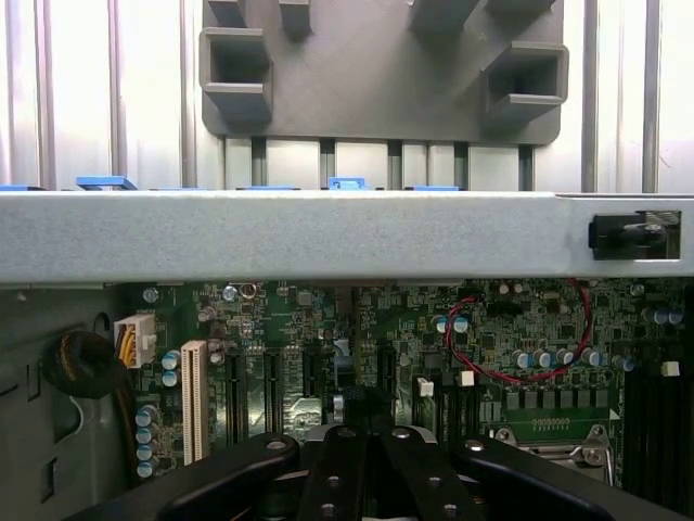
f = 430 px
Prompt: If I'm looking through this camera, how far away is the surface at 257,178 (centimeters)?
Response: It's roughly 24.8 cm from the lens.

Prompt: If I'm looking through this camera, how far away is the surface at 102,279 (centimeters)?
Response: It's roughly 7.9 cm from the lens.

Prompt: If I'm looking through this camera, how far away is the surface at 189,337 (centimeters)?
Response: It's roughly 22.9 cm from the lens.

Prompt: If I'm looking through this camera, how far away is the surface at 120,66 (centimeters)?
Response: It's roughly 23.9 cm from the lens.

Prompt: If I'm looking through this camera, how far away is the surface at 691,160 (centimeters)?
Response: It's roughly 26.3 cm from the lens.

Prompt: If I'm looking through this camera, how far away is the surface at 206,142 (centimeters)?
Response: It's roughly 24.4 cm from the lens.

